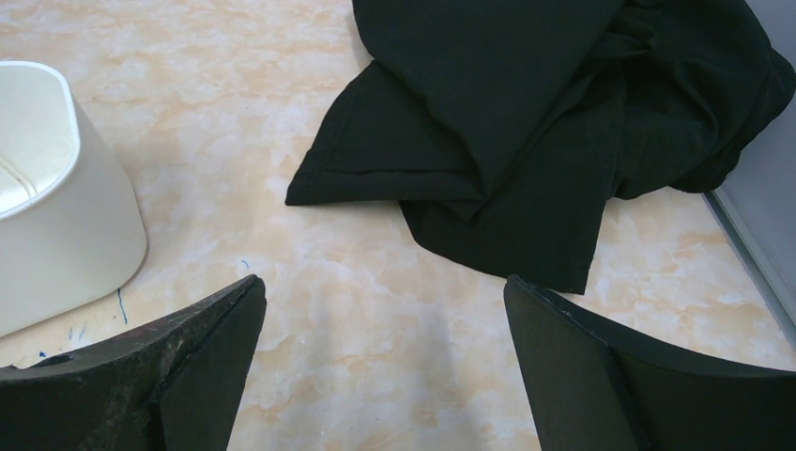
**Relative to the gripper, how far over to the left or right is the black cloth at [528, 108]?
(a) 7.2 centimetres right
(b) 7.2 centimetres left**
a

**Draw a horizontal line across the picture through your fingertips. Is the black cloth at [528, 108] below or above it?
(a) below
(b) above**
b

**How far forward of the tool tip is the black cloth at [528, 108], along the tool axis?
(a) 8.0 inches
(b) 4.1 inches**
b

